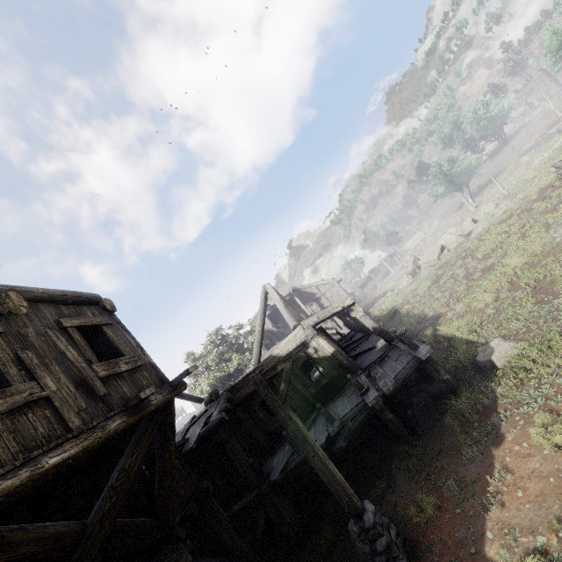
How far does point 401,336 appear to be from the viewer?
31.3 ft

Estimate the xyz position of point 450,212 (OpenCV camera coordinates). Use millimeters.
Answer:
(36848, -14758, 60938)

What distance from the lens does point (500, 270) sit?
13.2 m

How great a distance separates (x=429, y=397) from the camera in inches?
397

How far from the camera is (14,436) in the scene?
343 centimetres

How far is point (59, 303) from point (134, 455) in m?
3.37

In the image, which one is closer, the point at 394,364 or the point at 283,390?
the point at 283,390

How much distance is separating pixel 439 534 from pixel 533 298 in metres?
8.83

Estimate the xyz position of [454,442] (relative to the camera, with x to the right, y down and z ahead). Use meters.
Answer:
(4.59, 4.26, 7.44)

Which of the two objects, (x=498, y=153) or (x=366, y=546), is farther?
(x=498, y=153)

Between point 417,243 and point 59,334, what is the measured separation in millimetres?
70816

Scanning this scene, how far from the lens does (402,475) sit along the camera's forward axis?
7934mm

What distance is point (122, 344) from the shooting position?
6.35m

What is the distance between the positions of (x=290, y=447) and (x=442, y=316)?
34.7ft

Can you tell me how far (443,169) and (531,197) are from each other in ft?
133

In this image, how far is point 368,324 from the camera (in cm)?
1196

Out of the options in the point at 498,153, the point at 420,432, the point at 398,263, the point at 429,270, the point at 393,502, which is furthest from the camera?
the point at 498,153

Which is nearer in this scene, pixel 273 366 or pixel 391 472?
pixel 273 366

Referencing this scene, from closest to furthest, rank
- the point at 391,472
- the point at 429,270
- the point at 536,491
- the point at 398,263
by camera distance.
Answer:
the point at 536,491 → the point at 391,472 → the point at 429,270 → the point at 398,263

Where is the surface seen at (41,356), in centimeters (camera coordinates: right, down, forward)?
(-385, 121, 452)

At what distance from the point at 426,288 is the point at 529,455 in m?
15.6

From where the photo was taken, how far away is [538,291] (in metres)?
10.3

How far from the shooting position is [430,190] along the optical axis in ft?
177
